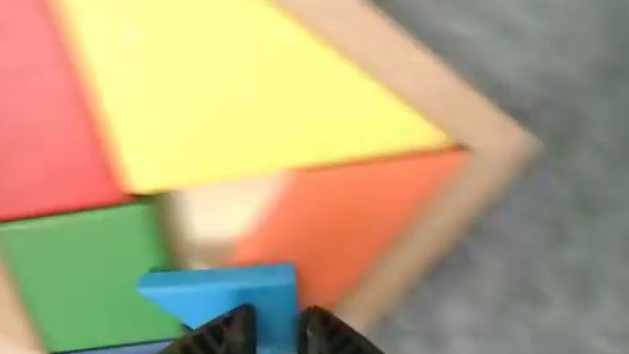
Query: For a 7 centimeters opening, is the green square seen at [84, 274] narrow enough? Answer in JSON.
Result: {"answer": true}
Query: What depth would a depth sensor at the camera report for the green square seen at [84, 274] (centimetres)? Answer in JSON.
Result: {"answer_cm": 12.9}
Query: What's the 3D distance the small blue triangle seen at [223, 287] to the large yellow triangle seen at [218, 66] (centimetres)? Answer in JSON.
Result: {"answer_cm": 4.9}
